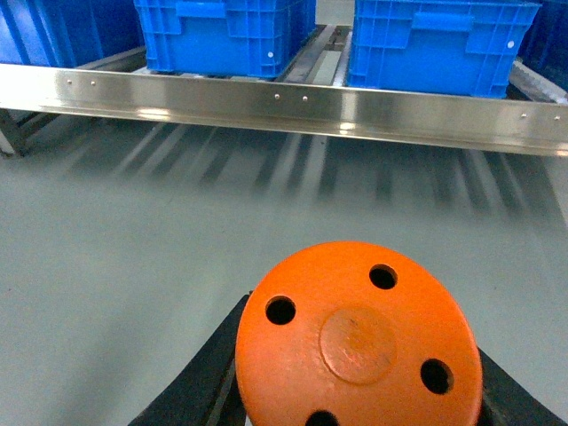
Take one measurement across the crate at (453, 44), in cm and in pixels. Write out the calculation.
Actual size ≈ 29.6 cm
Endpoints: (353, 37), (517, 50)
Size in the image = √((517 − 353)² + (50 − 37)²) = 165 px
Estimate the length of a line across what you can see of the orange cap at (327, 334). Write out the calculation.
Actual size ≈ 4.5 cm
Endpoints: (238, 334), (471, 334)
Size in the image = 471 − 238 = 233 px
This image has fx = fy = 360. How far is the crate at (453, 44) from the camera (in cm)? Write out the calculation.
Distance from the camera = focal length × actual size / size in the image = 360 × 29.6 / 165 = 64.6 cm
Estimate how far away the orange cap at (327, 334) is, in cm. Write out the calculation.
Distance from the camera = focal length × actual size / size in the image = 360 × 4.5 / 233 = 7.0 cm
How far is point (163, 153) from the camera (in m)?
1.192
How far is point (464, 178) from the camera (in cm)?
106.6
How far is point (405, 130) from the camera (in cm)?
70.3
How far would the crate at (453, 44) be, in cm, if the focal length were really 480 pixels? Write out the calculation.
Distance from the camera = focal length × actual size / size in the image = 480 × 29.6 / 165 = 86.1 cm
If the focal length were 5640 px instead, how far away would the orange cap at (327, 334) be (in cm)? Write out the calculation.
Distance from the camera = focal length × actual size / size in the image = 5640 × 4.5 / 233 = 108.9 cm
